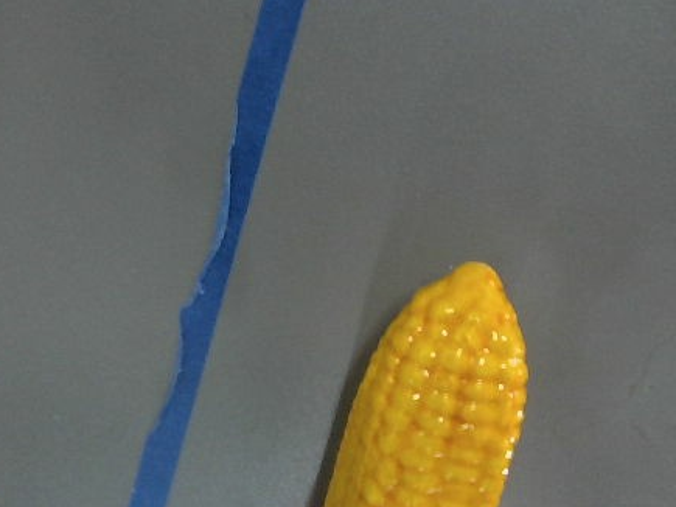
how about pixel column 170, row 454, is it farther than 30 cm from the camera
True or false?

false

